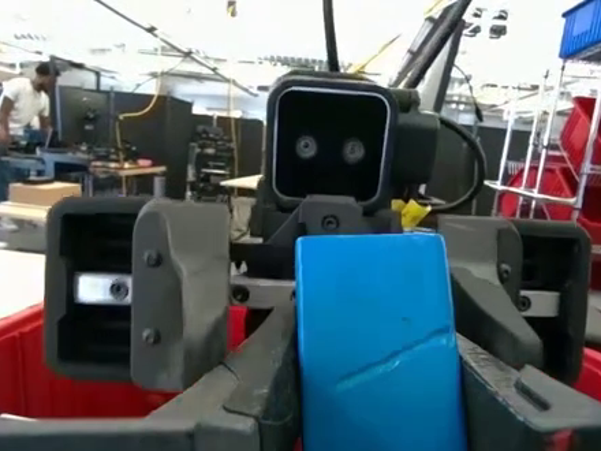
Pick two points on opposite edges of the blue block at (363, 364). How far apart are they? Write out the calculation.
Real size ≈ 2.9 cm
Edge pixels: (300, 367), (458, 361)
Apparent size = √((458 - 300)² + (367 - 361)²) = 158 px
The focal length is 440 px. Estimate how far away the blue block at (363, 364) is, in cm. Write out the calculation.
Distance = focal length · real size / apparent size = 440 · 2.9 / 158 = 8.1 cm
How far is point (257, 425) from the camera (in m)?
0.062
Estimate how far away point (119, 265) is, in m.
0.158
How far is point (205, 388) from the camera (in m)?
0.068
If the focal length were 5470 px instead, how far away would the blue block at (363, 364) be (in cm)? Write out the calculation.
Distance = focal length · real size / apparent size = 5470 · 2.9 / 158 = 100.4 cm
